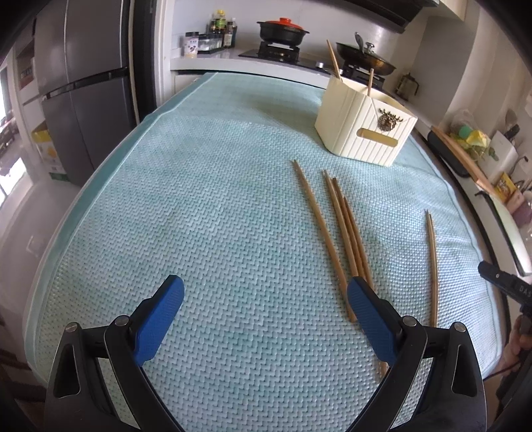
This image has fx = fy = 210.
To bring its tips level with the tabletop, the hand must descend 5.8 centimetres.
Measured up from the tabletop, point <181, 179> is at 0.0 centimetres.
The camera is 18.1 centimetres above the tabletop.
